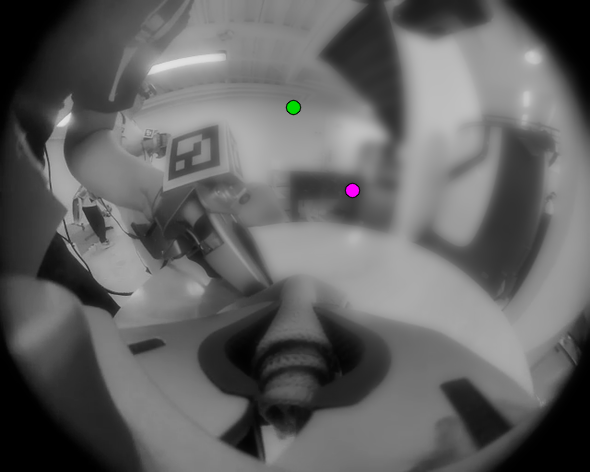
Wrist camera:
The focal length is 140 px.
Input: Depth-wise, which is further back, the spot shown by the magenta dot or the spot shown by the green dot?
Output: My answer is the spot shown by the green dot.
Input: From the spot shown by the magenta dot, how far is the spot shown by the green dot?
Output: The distance is about 304.4 cm.
